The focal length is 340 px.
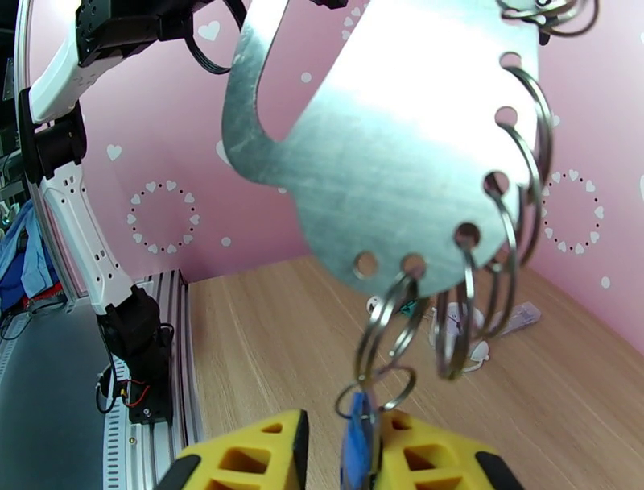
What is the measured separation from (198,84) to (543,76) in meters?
0.72

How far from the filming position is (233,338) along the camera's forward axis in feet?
1.73

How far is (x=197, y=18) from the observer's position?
51.4 cm

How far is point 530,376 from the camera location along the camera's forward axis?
414 millimetres

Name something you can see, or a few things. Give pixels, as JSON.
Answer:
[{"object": "keyring", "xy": [386, 153]}, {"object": "blue-headed key", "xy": [357, 443]}, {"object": "lowest rings", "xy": [386, 338]}]

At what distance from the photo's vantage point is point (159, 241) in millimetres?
676

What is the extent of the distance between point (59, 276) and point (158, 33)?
0.72m

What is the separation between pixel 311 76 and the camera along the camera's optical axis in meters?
0.67

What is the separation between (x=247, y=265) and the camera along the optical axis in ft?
2.58

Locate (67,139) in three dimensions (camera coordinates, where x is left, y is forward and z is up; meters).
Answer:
(0.325, 0.286, 0.138)

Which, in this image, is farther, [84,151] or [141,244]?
[141,244]

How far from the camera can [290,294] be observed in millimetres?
629

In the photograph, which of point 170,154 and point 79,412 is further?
point 170,154

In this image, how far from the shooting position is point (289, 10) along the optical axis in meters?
0.58

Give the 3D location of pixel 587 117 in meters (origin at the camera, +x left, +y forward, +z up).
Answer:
(-0.479, 0.454, 0.258)

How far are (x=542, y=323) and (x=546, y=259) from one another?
191 millimetres

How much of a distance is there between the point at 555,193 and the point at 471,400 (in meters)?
0.46

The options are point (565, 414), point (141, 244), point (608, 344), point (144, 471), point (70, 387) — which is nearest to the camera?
point (144, 471)
